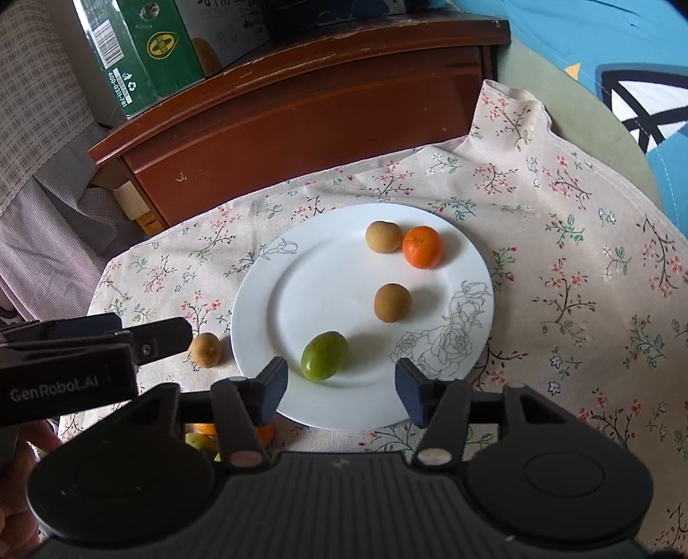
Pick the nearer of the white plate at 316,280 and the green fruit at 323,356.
green fruit
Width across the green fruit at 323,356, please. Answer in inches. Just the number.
1.0
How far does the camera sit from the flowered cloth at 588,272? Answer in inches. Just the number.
8.2
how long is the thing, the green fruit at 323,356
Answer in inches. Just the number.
1.4
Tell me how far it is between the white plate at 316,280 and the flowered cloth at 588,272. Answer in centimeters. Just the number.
23.7
